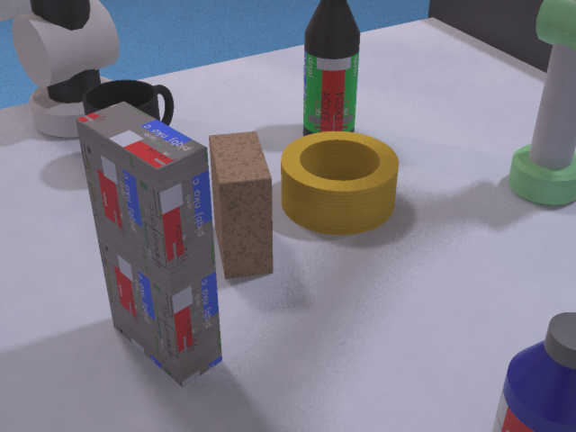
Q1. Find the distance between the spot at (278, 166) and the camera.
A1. 77.0 centimetres

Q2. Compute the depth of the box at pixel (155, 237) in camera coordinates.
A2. 45.2 centimetres

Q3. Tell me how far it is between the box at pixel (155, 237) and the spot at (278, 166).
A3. 33.2 centimetres

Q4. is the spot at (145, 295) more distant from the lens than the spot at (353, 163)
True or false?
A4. false

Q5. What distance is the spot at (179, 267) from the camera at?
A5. 46.4 centimetres

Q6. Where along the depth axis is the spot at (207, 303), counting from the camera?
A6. 50.0 centimetres

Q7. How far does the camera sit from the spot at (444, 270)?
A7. 62.9 centimetres

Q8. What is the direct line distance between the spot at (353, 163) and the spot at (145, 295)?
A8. 30.2 centimetres

